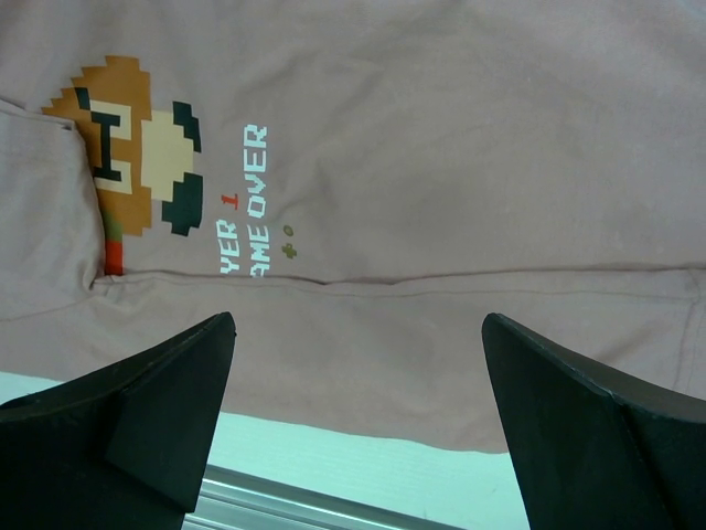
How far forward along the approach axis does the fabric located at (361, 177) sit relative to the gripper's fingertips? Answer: It's 0.125 metres.
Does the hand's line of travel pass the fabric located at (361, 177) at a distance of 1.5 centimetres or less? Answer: nope
